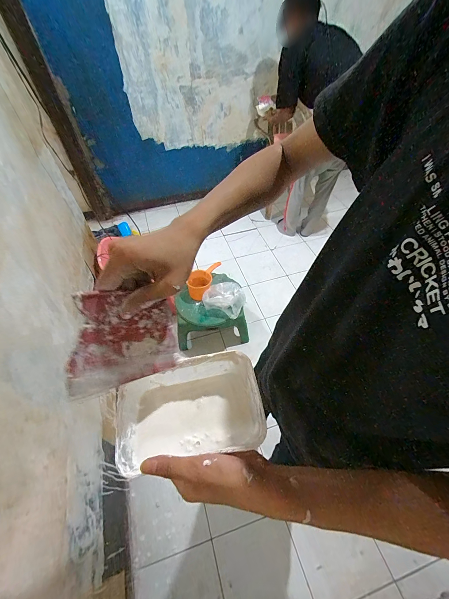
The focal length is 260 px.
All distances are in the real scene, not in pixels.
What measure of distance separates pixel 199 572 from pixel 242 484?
1079 millimetres

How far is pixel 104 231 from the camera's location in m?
2.122

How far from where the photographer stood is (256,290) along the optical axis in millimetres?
1742

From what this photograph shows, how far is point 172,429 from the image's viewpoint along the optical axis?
33.4 centimetres

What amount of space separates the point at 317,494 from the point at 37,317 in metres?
0.840

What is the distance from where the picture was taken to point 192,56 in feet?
5.847

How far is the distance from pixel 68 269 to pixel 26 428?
66.3 centimetres

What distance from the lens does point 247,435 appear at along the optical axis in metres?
0.319

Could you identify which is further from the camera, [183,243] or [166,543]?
[166,543]

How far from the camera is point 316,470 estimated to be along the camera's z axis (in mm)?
291

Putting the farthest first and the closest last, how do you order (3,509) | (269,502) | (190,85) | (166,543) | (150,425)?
(190,85), (166,543), (3,509), (150,425), (269,502)

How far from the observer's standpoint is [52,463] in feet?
2.180

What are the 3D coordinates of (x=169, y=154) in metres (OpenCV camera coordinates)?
(-0.447, -1.171, 2.085)

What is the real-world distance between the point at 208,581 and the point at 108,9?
2871 millimetres

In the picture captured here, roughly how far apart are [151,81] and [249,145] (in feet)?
2.885

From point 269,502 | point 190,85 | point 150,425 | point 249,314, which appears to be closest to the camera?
point 269,502

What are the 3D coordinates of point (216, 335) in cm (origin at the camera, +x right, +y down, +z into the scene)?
(-4.6, 21.6, 153.3)

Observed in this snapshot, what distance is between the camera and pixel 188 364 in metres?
0.346

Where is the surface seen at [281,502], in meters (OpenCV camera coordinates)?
(0.057, 0.204, 0.259)

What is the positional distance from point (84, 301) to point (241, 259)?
167.7cm

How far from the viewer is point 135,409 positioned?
350 millimetres

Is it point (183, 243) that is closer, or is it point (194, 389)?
point (183, 243)

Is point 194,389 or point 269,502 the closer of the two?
point 269,502
